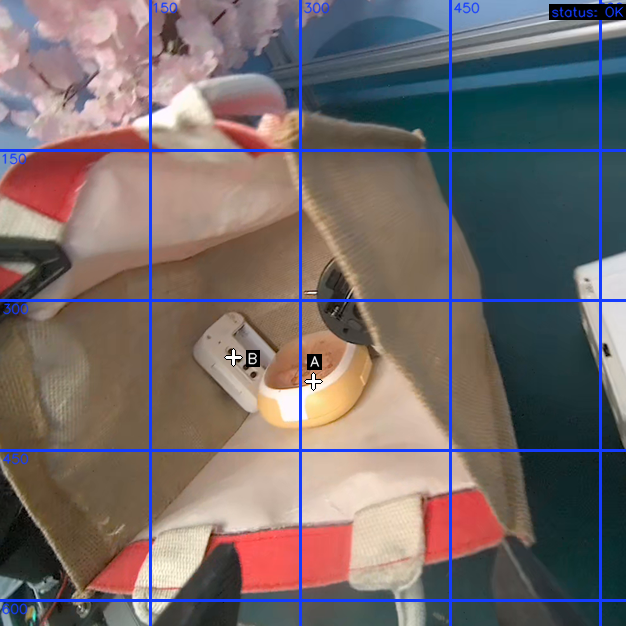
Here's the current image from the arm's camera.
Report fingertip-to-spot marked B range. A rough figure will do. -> 12 in
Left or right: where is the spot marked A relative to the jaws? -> left
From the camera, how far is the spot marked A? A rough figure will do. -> 14 in
